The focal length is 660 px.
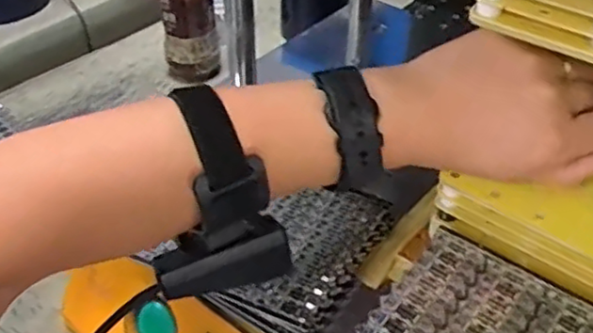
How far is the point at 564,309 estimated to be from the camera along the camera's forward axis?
33.7 centimetres

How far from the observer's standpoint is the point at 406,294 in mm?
340

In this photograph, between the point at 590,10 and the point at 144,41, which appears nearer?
the point at 590,10

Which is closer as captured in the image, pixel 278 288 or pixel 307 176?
pixel 307 176

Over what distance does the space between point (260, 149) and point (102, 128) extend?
0.07 metres

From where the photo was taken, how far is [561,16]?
28.9cm

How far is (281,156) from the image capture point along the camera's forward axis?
1.038ft

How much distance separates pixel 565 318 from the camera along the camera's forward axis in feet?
1.09

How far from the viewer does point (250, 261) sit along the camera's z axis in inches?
13.64

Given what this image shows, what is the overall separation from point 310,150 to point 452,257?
0.334 feet

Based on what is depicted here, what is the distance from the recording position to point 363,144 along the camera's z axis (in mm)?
324

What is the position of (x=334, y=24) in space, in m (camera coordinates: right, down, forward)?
(0.042, -0.156, 0.712)

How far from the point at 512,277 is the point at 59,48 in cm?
72.6

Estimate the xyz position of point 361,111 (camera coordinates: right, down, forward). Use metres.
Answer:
(0.032, -0.028, 0.323)

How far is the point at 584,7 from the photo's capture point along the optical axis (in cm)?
28.0

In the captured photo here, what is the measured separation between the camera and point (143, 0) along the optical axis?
3.055 feet

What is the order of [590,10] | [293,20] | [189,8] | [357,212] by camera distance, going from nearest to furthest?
[590,10]
[357,212]
[189,8]
[293,20]

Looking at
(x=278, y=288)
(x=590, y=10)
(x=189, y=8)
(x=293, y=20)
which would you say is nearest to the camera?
(x=590, y=10)

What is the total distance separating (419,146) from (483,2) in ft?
0.25

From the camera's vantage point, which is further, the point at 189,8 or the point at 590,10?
the point at 189,8

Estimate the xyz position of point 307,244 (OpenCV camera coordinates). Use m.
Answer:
(0.007, 0.050, 0.432)

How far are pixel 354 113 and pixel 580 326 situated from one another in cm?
15.1

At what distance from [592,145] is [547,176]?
28mm
